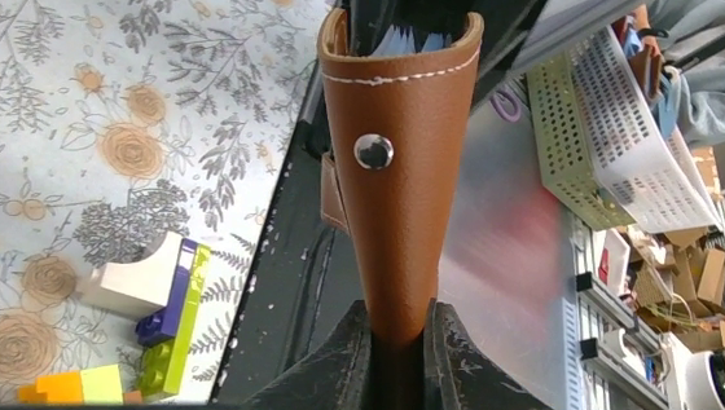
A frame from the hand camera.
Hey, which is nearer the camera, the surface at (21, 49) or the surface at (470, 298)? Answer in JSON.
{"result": "surface at (21, 49)"}
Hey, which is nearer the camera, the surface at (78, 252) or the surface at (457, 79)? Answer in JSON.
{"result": "surface at (457, 79)"}
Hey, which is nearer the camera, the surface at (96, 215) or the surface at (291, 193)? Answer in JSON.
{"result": "surface at (96, 215)"}
